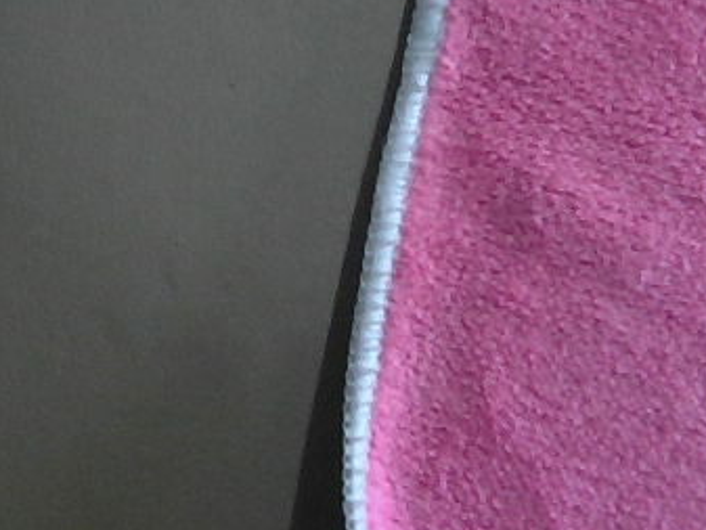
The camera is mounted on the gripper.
Query: Please report the distance between the lens and pixel x=686, y=365. Use centimeters.
Result: 18.9cm
Query: Pixel x=646, y=97 closer than 13cm to the lens?
Result: nope
Query: What's the range from the camera to pixel x=386, y=7 in centimeters?
Result: 18.9cm
Query: What's the depth to pixel x=572, y=172 in centimeters?
Result: 18.8cm
Query: Can you measure pixel x=686, y=365 to pixel x=572, y=172 in centimeters?
Result: 4.2cm
